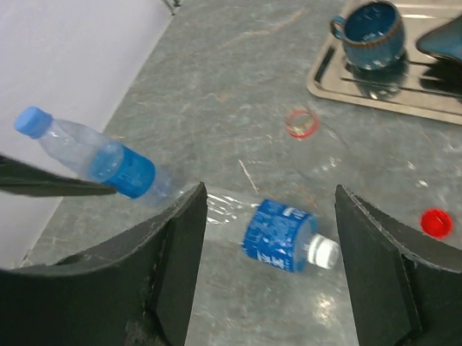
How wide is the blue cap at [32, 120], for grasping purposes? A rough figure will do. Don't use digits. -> Four centimetres.
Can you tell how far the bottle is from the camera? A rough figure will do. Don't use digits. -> Thirty-six centimetres.
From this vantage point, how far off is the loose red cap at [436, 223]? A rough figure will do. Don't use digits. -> Thirty-five centimetres.
